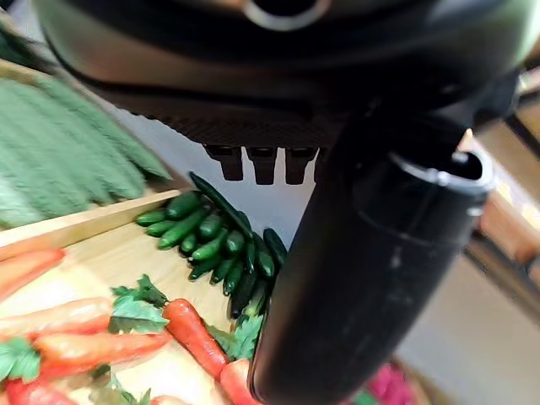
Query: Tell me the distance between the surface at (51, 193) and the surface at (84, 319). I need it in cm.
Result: 21.0 cm
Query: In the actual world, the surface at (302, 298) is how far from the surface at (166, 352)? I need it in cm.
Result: 31.1 cm
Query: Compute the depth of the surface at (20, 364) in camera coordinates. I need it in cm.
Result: 19.1 cm
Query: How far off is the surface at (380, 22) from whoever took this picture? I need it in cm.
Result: 3.7 cm
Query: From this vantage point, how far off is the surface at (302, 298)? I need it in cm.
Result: 6.5 cm
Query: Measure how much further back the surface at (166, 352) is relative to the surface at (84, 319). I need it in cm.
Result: 5.0 cm
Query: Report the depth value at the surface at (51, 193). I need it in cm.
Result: 35.6 cm
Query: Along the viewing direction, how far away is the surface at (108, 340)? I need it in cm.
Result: 25.3 cm
